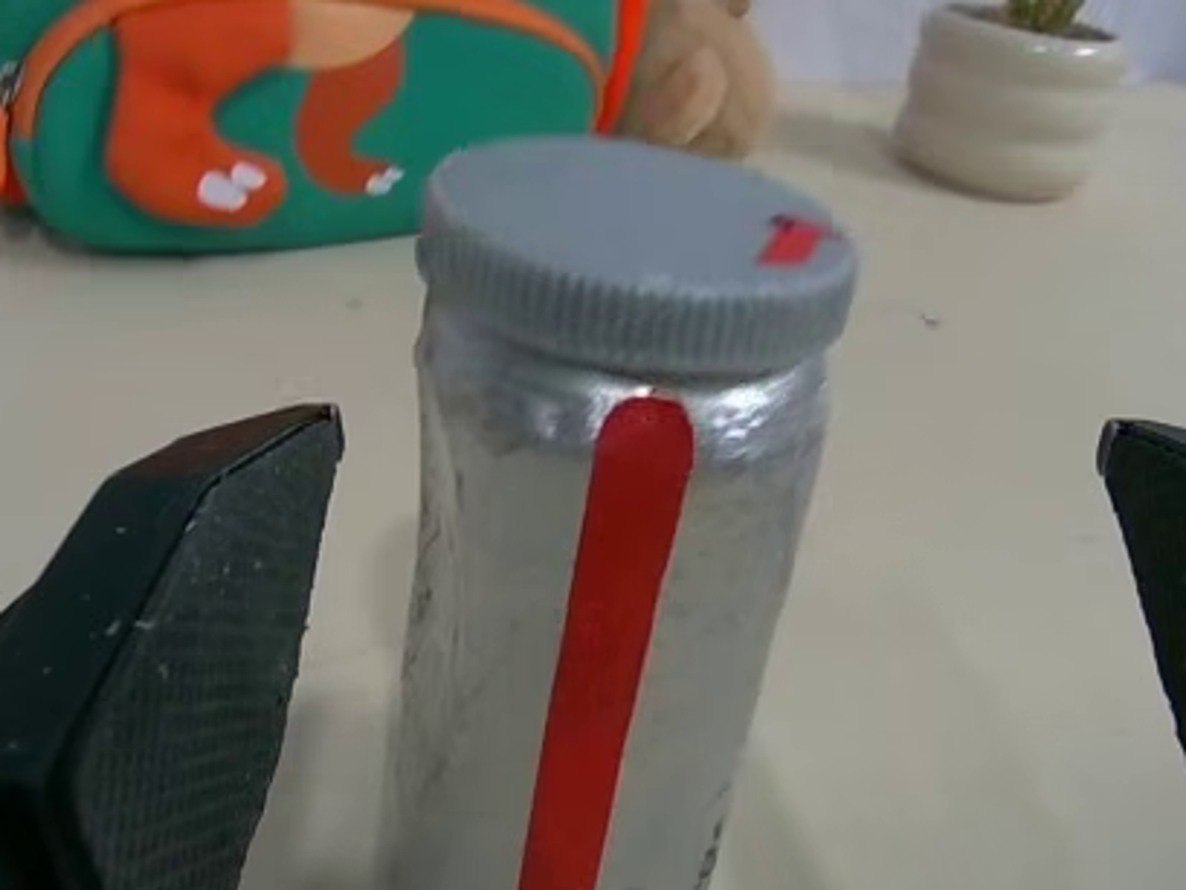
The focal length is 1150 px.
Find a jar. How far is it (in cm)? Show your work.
Position in the image: (604, 671)
Opposite edges: (421, 552), (775, 617)
Size in the image = √((775 - 421)² + (617 - 552)²) = 360 px
Physical size ≈ 4.2 cm
Distance from the camera = focal length · physical size / size in the image = 1150 · 4.2 / 360 = 13.4 cm
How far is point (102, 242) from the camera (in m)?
0.342
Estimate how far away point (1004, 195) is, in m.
0.535
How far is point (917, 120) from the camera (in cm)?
56.5
